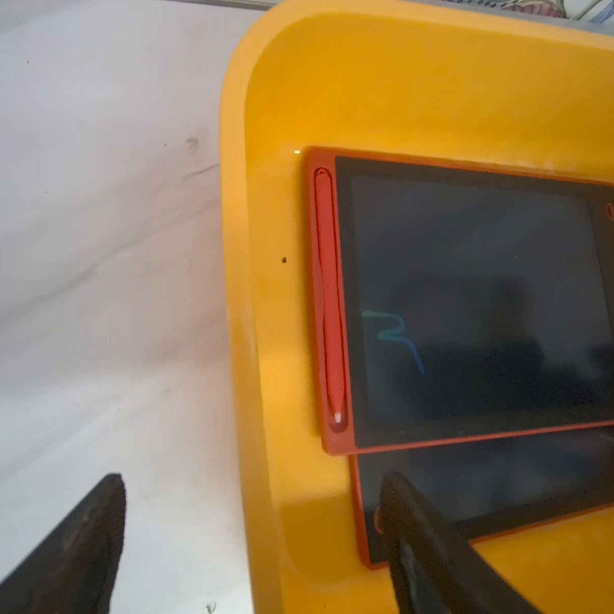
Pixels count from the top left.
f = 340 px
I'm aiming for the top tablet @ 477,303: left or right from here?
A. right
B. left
A.
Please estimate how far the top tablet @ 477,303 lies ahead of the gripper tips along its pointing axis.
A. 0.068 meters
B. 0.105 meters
B.
